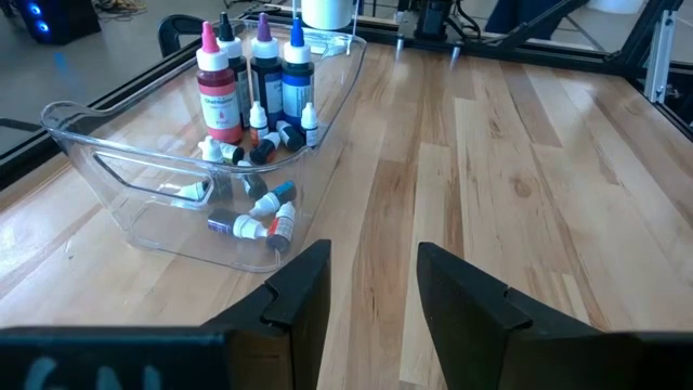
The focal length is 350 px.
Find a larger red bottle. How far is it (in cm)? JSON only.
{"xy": [214, 75], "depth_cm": 33.1}
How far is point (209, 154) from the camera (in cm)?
31.6
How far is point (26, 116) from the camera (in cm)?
207.5
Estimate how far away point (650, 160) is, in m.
0.427
